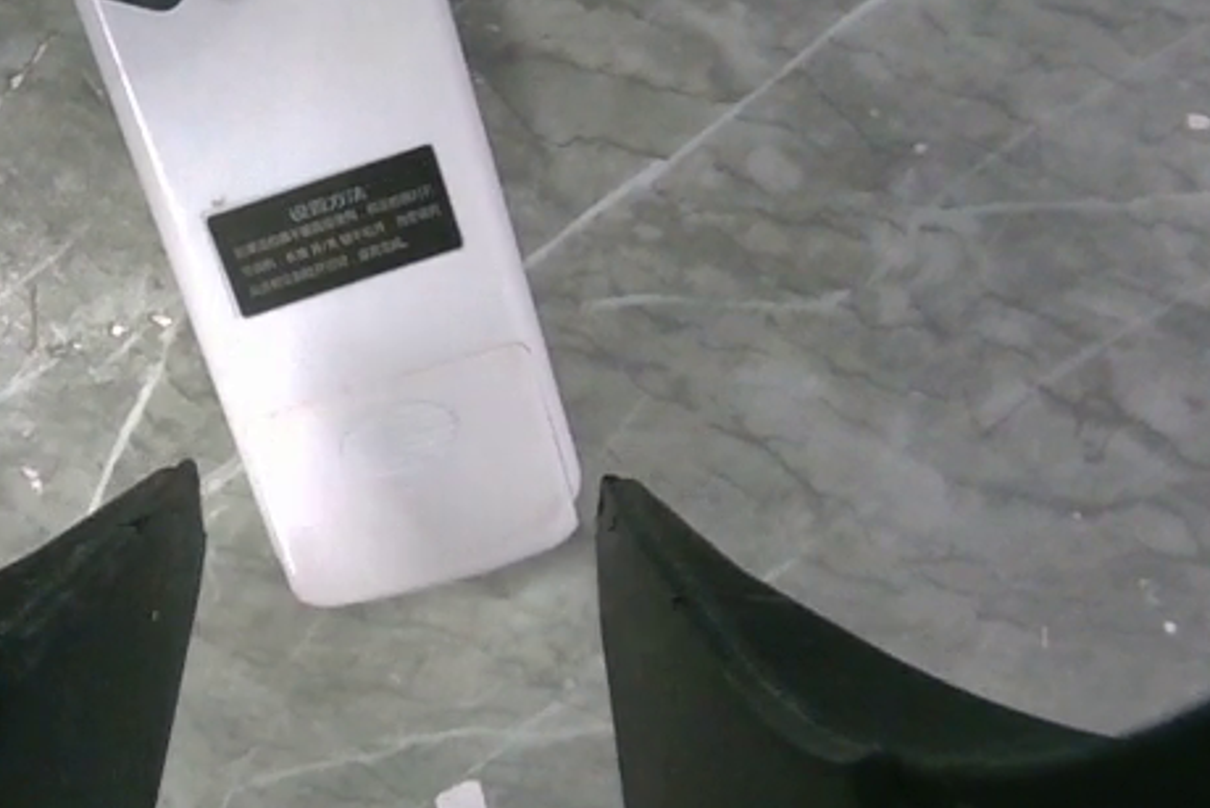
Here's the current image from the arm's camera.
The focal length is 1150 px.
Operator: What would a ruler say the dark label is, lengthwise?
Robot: That's around 1.5 inches.
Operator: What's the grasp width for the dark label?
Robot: 0.7 inches
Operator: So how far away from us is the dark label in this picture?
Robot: It's roughly 7.0 inches from the lens.
